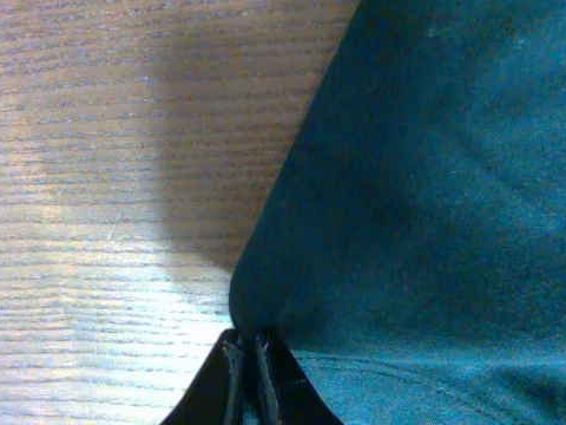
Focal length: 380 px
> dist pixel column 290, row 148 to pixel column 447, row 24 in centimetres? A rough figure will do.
5 cm
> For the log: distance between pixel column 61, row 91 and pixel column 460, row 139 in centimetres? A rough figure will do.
11 cm
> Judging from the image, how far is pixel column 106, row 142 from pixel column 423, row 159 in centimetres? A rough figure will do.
9 cm
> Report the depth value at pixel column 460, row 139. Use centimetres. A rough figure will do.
10 cm
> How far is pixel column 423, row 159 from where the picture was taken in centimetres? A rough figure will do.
10 cm
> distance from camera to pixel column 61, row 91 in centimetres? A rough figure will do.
10 cm
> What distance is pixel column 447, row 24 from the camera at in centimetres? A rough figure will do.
9 cm
